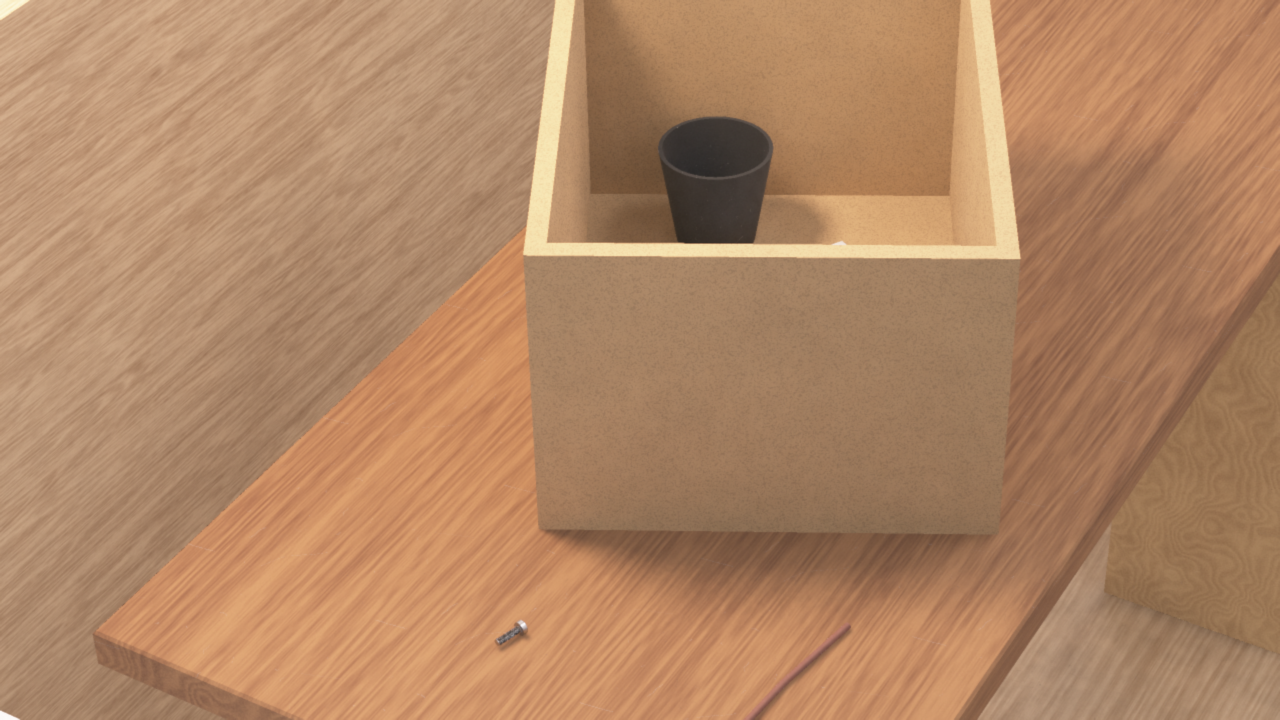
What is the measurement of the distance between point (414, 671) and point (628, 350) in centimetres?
23.8

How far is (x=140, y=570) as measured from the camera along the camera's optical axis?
214.0 centimetres

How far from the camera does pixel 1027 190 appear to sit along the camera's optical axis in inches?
82.96

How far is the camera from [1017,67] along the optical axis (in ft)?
7.377

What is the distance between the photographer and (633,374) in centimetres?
172.5

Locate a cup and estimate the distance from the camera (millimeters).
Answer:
(715, 178), 1982 millimeters

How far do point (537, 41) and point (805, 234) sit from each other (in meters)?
0.478

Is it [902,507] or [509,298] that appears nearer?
[902,507]

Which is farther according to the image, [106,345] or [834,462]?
[106,345]

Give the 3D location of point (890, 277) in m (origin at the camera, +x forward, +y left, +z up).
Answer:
(1.671, -0.152, 0.050)

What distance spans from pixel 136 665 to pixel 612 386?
0.347 meters

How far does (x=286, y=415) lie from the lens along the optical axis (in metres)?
2.262

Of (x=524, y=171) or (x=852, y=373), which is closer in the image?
(x=852, y=373)

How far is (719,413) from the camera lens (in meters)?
1.741

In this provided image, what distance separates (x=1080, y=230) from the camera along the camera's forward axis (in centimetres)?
206.4

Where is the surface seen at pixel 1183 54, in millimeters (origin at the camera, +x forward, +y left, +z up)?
(2260, -445, 250)

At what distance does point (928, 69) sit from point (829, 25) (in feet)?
0.270

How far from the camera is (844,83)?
2.041 metres
